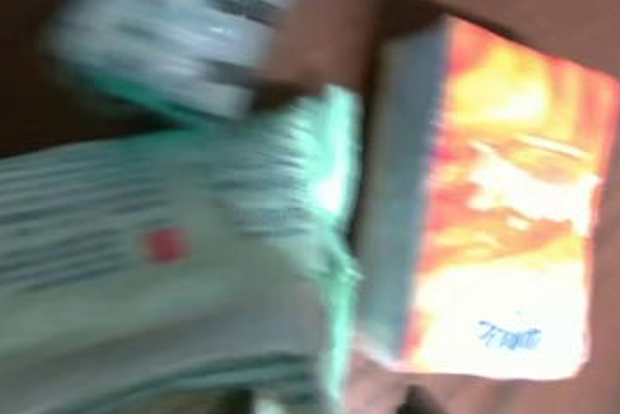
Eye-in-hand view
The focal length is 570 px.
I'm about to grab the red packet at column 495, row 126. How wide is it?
0.052 meters or so.

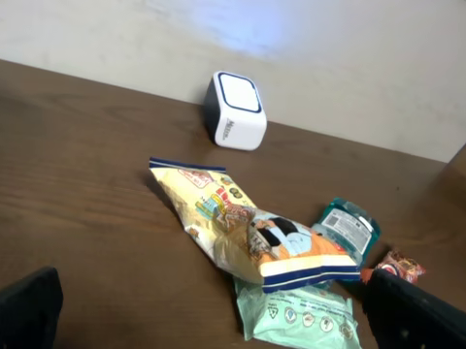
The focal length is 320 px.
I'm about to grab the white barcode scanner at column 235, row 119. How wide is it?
0.104 meters or so.

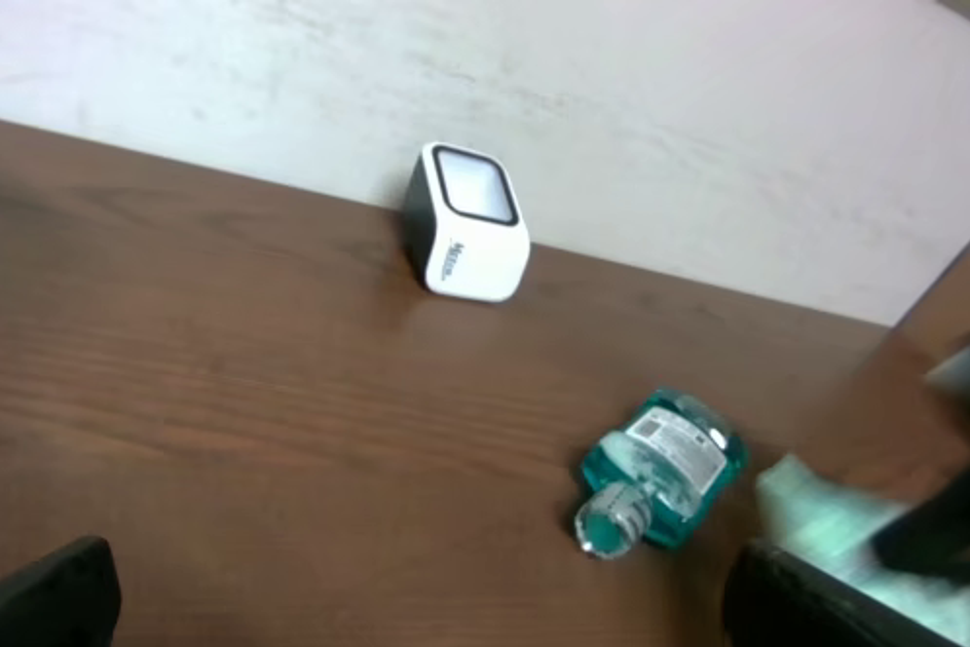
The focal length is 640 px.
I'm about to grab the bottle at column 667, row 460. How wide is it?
0.070 meters or so.

